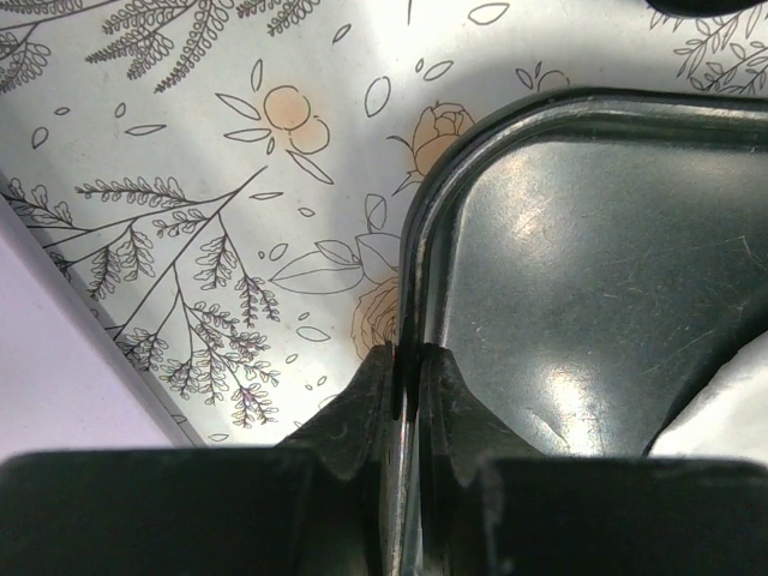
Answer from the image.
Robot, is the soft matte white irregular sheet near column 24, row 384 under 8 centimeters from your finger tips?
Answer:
No
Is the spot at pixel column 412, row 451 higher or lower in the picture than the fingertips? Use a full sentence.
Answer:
The spot at pixel column 412, row 451 is lower in the picture.
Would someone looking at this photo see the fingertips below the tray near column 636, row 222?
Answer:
Yes.
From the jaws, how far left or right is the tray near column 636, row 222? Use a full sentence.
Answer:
With respect to the gripper tips, the lateral displacement of the tray is 6 centimeters right.
